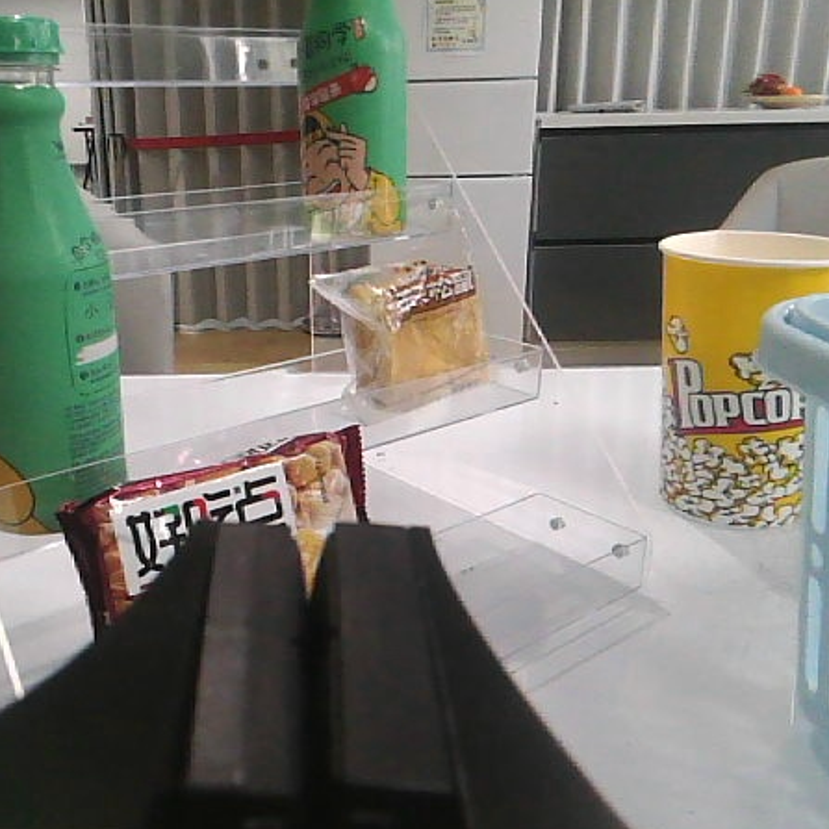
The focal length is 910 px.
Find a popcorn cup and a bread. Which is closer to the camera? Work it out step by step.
Popcorn cup: at (739, 379), depth ≈ 55.6 cm
Bread: at (412, 325), depth ≈ 49.6 cm
Comparison: 49.6 < 55.6
Closer: bread
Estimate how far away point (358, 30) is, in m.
0.516
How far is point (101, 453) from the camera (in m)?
0.387
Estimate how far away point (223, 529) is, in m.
0.111
